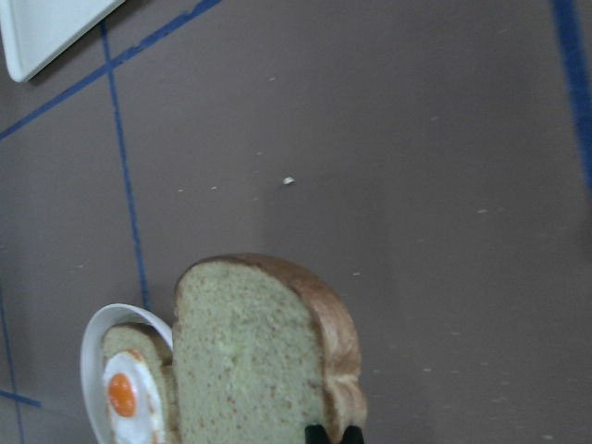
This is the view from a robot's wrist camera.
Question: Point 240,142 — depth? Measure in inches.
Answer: about 13.8 in

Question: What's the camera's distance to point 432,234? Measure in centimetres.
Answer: about 26.3 cm

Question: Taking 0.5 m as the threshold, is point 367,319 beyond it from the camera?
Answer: nope

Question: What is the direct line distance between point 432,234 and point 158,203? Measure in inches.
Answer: about 10.6 in

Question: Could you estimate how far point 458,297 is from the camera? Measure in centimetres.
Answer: about 25.8 cm

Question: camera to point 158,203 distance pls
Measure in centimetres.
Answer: about 42.0 cm

